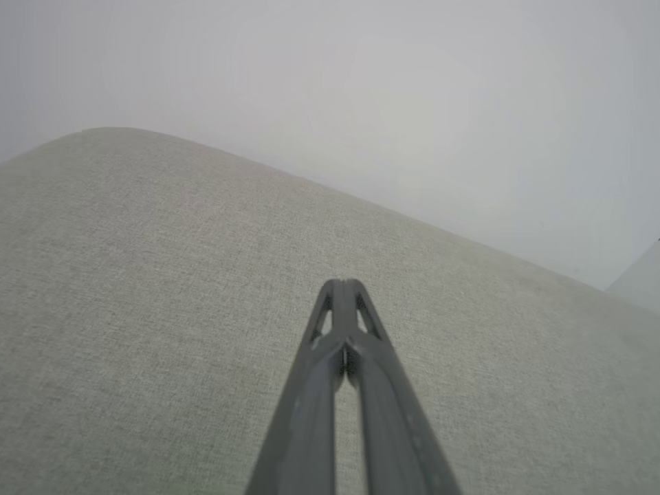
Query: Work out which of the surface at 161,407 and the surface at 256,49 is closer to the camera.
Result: the surface at 161,407
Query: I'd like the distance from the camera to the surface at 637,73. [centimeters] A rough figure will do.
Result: 51 cm
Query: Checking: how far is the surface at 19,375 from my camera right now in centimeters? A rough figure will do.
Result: 17 cm
